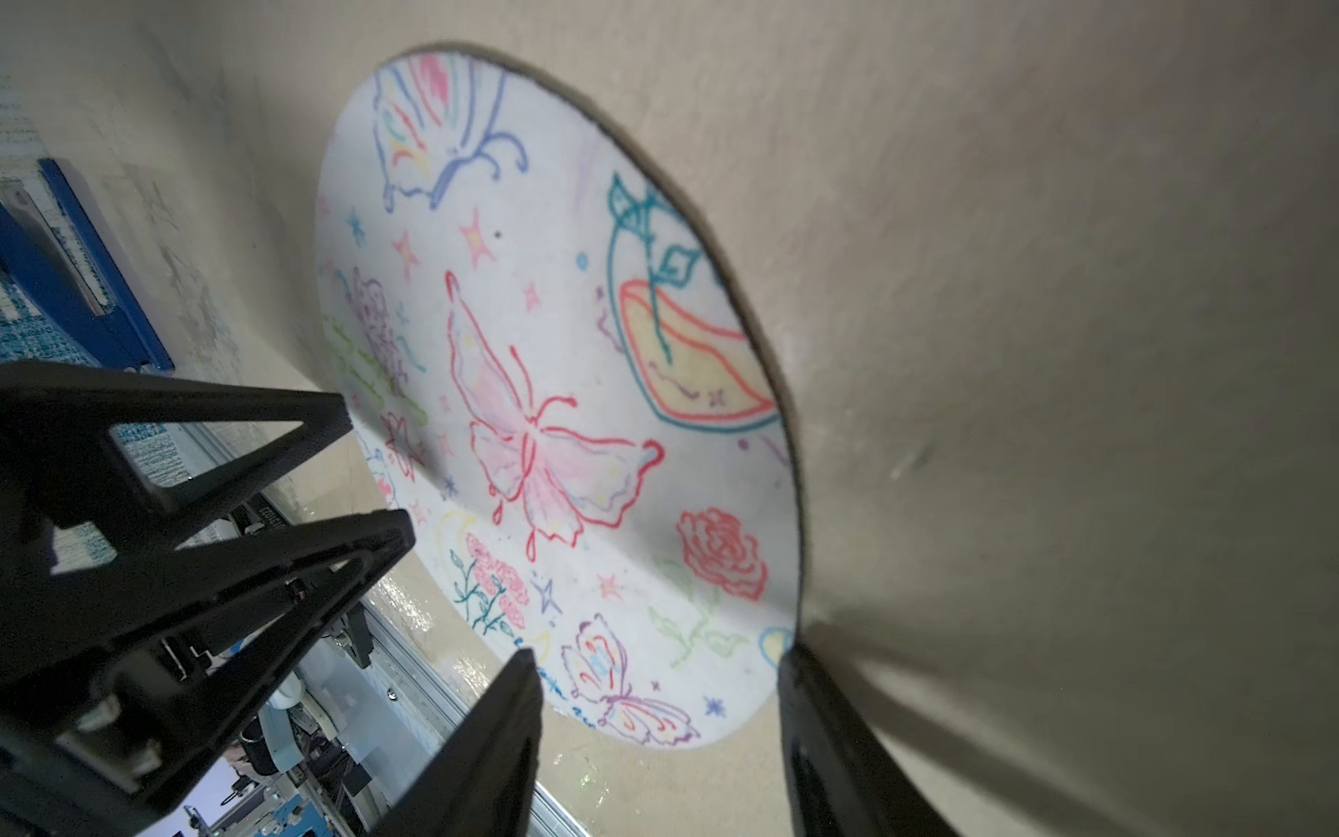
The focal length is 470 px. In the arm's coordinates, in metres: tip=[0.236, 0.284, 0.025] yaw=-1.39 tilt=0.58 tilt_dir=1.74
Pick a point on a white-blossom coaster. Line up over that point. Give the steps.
White-blossom coaster: at (560, 396)
Where the gripper would land: (705, 622)
Gap right in the image ≈ -0.038 m
Gap up in the image ≈ 0.044 m
Image right, in the arm's axes = (cos(yaw), sin(yaw)) = (cos(-1.39), sin(-1.39)) = (0.180, -0.984)
Image up, in the arm's axes = (-sin(yaw), cos(yaw)) = (0.984, 0.180)
Move = gap right × image right + gap up × image up = -0.038 × (0.180, -0.984) + 0.044 × (0.984, 0.180) = (0.036, 0.045) m
New position = tip + move = (0.236, 0.284) + (0.036, 0.045) = (0.272, 0.329) m
Length of the move = √(0.036² + 0.045²) = 0.058 m
Lined up before the move (within 0.02 m)? 0.058 ≥ 0.02, so no
